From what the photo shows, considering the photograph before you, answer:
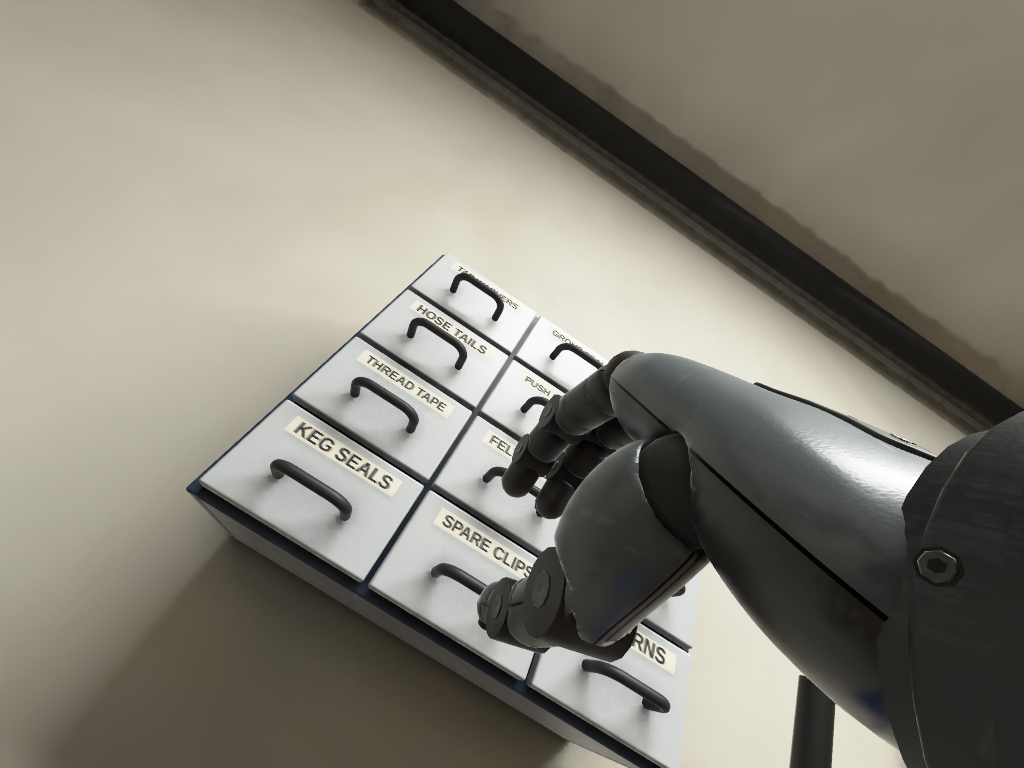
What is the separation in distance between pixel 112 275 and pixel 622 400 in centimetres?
56.8

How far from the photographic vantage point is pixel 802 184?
93.3 centimetres

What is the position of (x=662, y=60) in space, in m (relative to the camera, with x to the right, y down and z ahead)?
(0.340, -0.731, 0.885)

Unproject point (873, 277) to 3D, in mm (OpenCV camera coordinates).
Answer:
(924, -272, 1001)

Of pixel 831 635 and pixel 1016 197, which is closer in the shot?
pixel 831 635

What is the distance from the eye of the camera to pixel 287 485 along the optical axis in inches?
9.85

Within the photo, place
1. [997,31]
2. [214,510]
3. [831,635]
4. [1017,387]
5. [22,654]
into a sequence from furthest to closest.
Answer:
[1017,387] > [997,31] > [22,654] > [214,510] > [831,635]

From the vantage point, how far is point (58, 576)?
29.6 centimetres

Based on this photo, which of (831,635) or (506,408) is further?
(506,408)

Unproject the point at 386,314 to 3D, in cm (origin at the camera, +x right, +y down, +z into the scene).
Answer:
(-11.1, -6.1, 34.6)

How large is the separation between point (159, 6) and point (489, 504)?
1.018 metres

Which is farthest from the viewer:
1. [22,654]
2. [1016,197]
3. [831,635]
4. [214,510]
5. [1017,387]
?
[1017,387]

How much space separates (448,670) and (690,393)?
0.388 m

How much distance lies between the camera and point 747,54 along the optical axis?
82.4 centimetres

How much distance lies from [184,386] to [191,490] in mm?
213

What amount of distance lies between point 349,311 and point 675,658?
499 millimetres

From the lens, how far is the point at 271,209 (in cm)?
54.6

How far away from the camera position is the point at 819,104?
83.1cm

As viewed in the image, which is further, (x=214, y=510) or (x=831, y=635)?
(x=214, y=510)

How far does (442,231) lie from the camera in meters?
0.660

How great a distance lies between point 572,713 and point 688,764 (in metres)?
0.258

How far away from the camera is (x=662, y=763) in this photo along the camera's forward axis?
9.94 inches

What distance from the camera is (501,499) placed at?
0.986 ft
